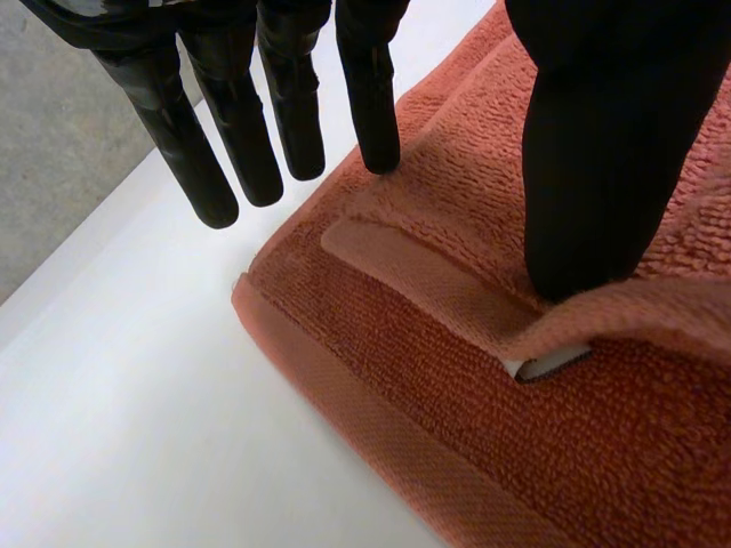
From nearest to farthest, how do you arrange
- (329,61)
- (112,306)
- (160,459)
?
(160,459)
(112,306)
(329,61)

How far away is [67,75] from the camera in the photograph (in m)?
0.45

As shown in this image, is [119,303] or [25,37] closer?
[119,303]

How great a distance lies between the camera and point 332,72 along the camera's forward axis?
313 mm

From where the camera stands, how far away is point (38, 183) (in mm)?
467

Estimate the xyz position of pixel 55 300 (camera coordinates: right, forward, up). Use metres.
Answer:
(-0.232, 0.331, -0.017)

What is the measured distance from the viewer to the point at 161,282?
25.3cm

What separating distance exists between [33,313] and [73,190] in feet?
0.54

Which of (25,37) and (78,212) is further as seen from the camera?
(78,212)

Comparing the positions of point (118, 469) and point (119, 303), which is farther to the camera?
point (119, 303)

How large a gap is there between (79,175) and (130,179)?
0.06 metres

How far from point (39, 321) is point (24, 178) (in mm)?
224

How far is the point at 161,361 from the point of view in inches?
8.20

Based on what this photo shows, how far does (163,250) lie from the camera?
276 mm

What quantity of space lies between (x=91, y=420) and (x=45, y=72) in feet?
1.33

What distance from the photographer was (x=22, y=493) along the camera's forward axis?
0.669ft

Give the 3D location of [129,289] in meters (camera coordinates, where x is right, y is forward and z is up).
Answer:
(-0.143, 0.269, -0.007)

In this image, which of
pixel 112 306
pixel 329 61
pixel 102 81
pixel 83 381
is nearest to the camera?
pixel 83 381

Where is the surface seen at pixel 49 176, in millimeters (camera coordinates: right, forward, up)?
(-336, 471, 108)

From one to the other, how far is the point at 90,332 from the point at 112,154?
311mm

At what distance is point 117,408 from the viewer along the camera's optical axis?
0.669 ft

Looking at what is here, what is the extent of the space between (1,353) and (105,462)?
0.22 m

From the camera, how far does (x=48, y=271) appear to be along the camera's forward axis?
0.45 meters
